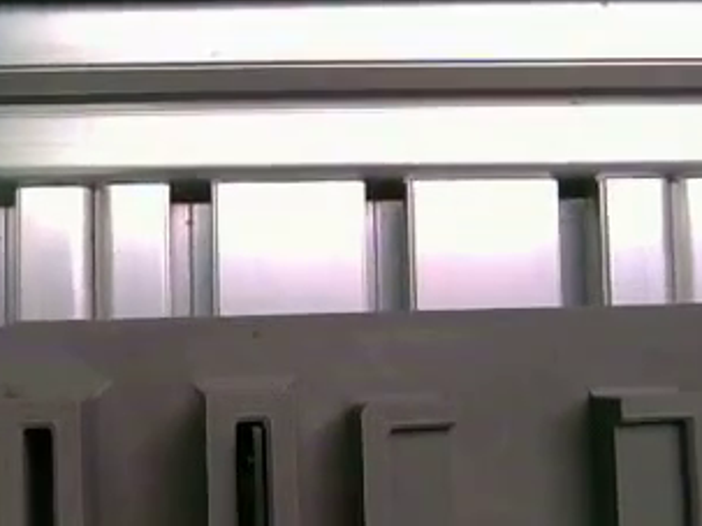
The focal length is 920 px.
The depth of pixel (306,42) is 190 millimetres.
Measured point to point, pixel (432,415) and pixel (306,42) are 78 millimetres apart.
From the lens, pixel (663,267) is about 199 millimetres away.
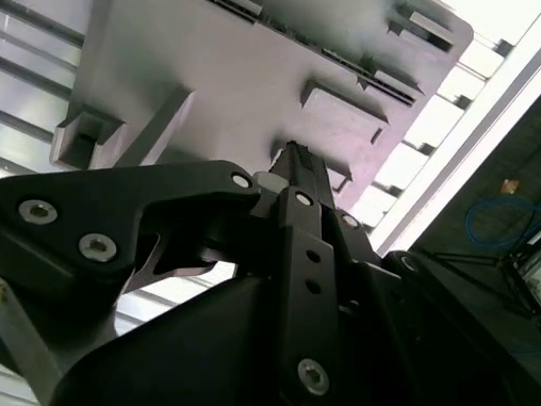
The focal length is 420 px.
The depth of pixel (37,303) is 73 millimetres.
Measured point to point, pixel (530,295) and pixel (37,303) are 1276 millimetres apart.
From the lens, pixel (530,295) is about 1101 millimetres away.
